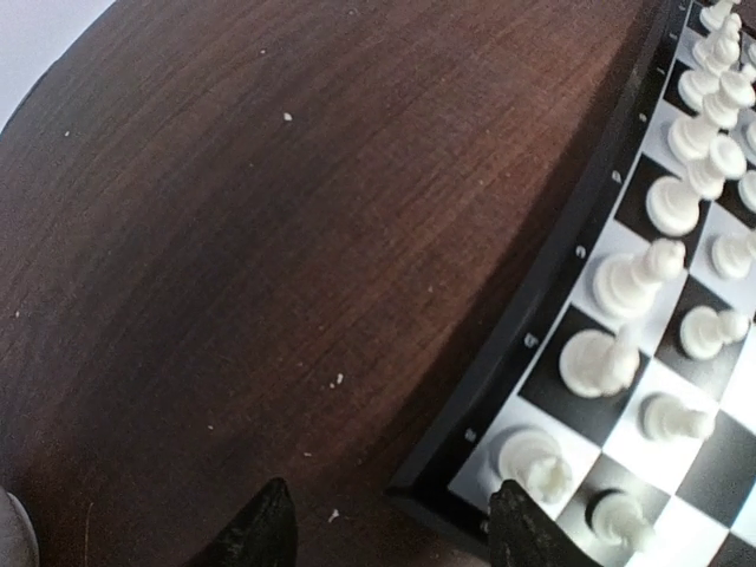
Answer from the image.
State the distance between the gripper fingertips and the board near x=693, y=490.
3.8 inches.
